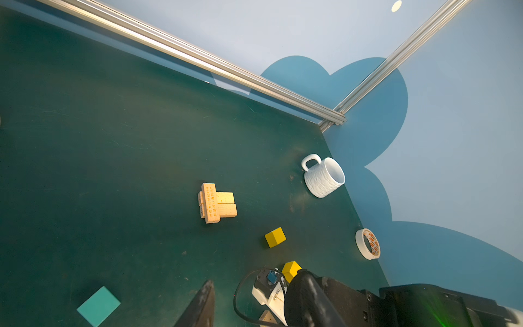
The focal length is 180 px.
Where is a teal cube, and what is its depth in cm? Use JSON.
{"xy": [100, 304], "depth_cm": 21.9}
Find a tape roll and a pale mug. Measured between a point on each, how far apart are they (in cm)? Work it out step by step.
Tape roll: at (364, 233), depth ≈ 63.0 cm
Pale mug: at (324, 175), depth ≈ 54.3 cm
Gap in the image plane ≈ 24.9 cm
Depth gap = 63.0 − 54.3 = 8.7 cm
Distance = √(gap in the image plane² + depth gap²) = √(24.9² + 8.7²) = 26.4 cm
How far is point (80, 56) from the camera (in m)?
0.369
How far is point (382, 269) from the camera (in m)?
0.658
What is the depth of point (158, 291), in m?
0.276
